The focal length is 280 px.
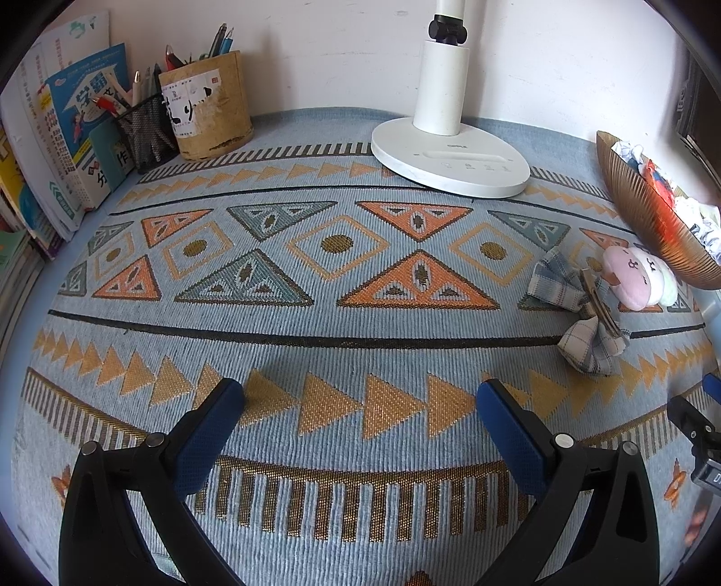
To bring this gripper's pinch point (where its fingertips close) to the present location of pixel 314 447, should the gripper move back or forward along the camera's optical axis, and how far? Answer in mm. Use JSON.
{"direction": "back", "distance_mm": 31}

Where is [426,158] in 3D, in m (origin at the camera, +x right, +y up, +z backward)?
(0.056, 0.117, -0.199)

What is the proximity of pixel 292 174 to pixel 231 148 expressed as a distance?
112 millimetres

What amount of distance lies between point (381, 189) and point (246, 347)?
0.15m

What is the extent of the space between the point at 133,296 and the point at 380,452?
0.18 m

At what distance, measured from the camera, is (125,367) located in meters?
0.11

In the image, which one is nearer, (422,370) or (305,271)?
(422,370)

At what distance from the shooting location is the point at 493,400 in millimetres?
91

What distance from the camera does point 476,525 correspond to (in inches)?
3.01

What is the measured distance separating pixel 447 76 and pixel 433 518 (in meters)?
0.31

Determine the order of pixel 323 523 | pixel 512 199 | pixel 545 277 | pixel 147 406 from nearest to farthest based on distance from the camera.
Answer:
pixel 323 523 → pixel 147 406 → pixel 545 277 → pixel 512 199

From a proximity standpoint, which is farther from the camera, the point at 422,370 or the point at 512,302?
the point at 512,302

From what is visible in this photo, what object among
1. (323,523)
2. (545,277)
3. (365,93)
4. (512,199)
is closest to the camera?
(323,523)

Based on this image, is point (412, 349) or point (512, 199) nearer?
point (412, 349)

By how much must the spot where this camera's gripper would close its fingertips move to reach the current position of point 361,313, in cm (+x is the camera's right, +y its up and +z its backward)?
(0.2, 2.9, -0.5)

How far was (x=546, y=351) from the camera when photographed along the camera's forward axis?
0.12 m

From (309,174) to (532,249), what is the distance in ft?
0.60

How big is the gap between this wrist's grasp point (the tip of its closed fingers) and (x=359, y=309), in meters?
0.03

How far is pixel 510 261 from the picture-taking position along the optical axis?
156 mm

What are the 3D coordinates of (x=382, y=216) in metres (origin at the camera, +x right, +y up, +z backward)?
(0.017, 0.057, -0.178)

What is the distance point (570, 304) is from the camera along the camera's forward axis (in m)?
0.13

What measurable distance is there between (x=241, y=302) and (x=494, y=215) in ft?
0.59

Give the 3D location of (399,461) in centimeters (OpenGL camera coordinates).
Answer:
(1.6, -6.3, -9.6)

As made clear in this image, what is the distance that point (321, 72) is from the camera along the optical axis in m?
0.24

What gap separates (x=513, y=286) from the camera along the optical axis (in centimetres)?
14.4

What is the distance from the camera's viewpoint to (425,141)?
219mm

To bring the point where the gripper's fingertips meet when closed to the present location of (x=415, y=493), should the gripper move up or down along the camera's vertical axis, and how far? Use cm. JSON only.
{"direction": "down", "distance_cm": 4.0}
